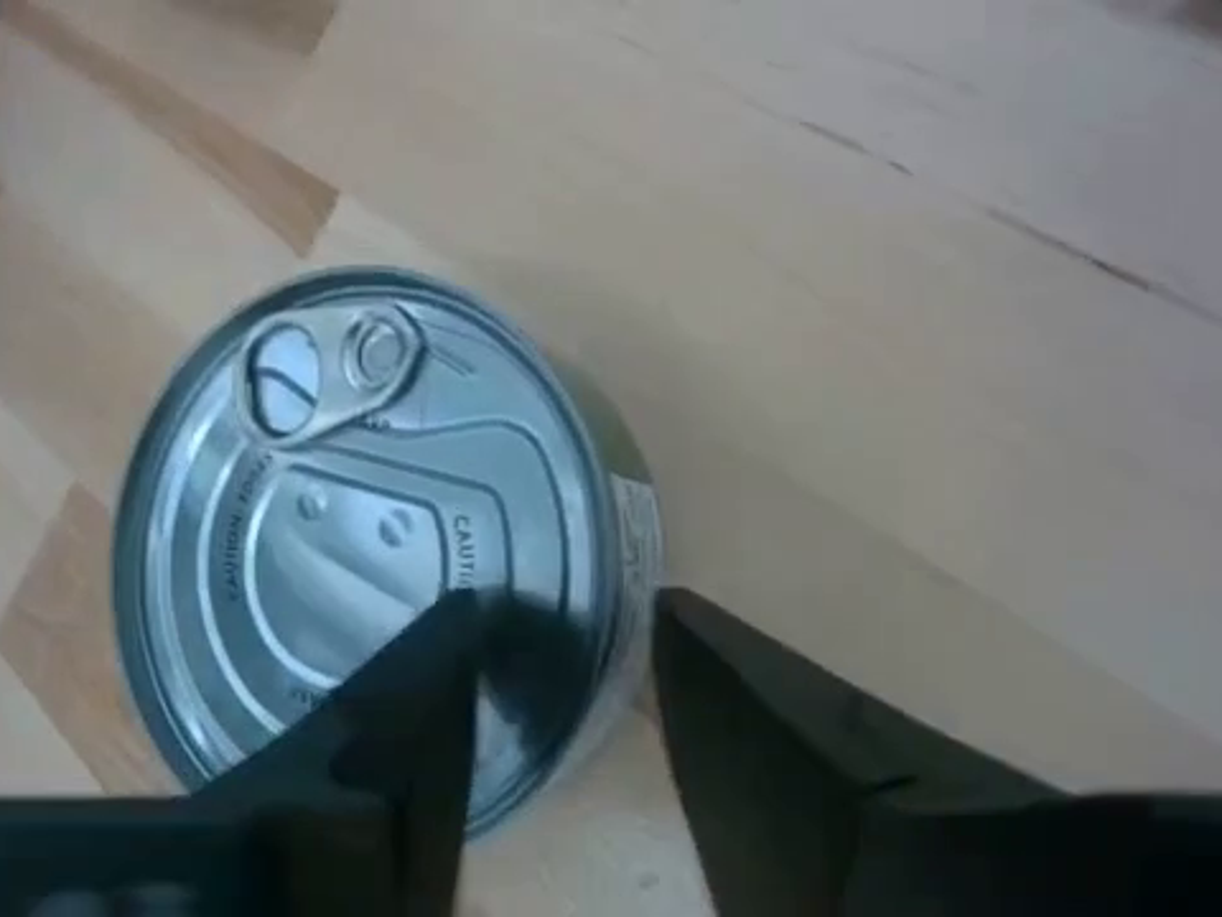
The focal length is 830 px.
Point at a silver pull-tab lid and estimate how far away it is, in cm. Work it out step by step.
Location: (339, 347)
Edge pixels: (313, 307), (342, 424)
Apparent span = sqrt((342 - 313)**2 + (424 - 307)**2) = 121 px
Physical span ~ 1.8 cm
Distance = focal length * physical span / apparent span = 830 * 1.8 / 121 = 12.3 cm
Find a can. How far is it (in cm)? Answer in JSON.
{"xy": [380, 462], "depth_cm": 11.1}
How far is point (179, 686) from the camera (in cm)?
12.0
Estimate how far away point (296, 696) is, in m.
0.11
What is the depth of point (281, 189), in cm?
17.5
